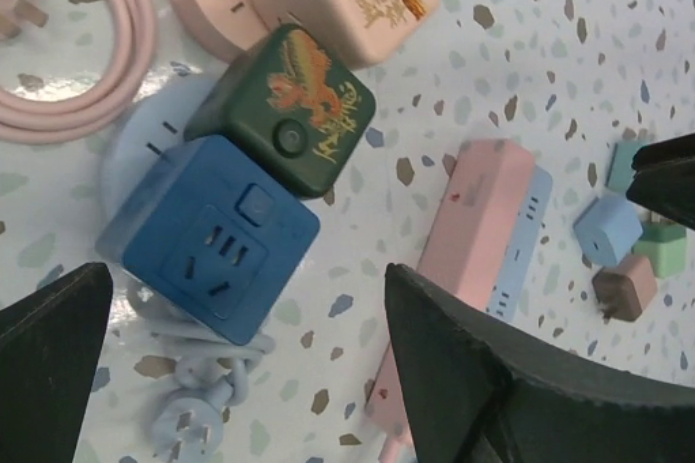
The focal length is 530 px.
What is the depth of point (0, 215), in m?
0.242
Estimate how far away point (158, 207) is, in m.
0.183
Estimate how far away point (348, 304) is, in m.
0.334
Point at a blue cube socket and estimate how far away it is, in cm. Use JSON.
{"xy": [212, 243], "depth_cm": 19.0}
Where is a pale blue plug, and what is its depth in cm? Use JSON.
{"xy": [187, 420], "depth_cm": 26.3}
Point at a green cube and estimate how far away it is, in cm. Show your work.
Pixel: (287, 109)
Opposite edges: (255, 161), (324, 51)
Apparent size = sqrt((324 - 255)**2 + (161 - 51)**2) = 130 px
Real size ~ 5.4 cm
Distance from the camera = focal length * real size / apparent size = 530 * 5.4 / 130 = 22.0 cm
